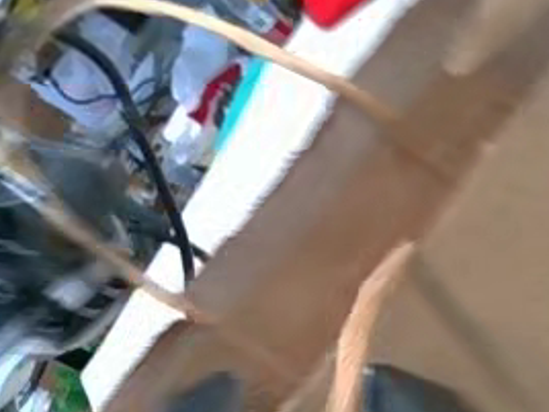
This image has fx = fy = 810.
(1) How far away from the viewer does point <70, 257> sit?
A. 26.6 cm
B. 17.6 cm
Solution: A
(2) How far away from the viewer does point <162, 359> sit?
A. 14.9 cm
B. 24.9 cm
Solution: B
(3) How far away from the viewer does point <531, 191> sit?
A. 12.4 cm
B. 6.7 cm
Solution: A
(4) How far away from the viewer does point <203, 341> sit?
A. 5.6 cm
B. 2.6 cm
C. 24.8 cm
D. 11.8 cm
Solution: C
